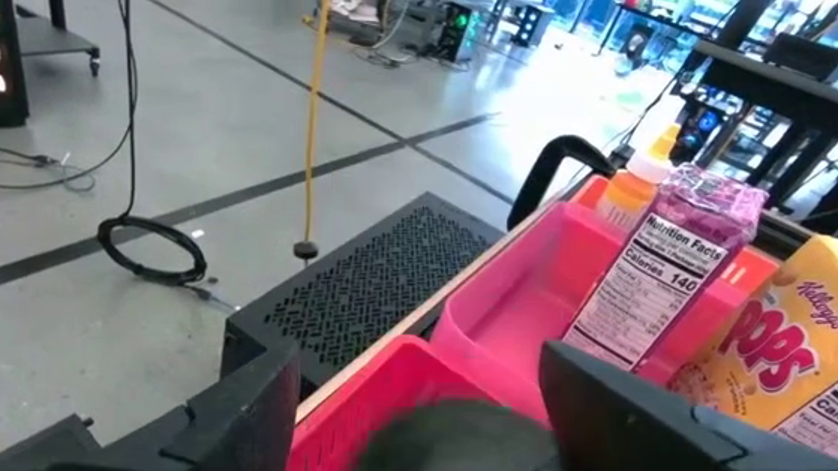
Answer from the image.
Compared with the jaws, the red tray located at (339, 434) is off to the left.
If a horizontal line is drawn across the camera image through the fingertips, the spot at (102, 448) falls below it.
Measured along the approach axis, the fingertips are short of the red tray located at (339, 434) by 36 mm.
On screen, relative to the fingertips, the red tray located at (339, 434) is lower.
